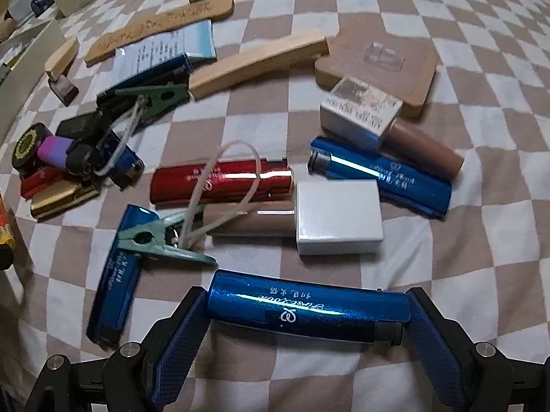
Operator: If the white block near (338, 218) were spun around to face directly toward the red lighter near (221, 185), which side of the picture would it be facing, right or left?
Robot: Left.
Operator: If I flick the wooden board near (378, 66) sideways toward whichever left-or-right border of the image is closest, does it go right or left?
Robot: Right.
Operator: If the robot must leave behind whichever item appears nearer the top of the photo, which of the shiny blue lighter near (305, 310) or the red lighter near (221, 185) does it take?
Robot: The shiny blue lighter.
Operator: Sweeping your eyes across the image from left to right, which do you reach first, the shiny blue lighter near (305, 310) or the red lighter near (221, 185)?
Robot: The red lighter.
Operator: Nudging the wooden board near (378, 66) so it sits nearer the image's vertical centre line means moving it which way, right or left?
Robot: Left.
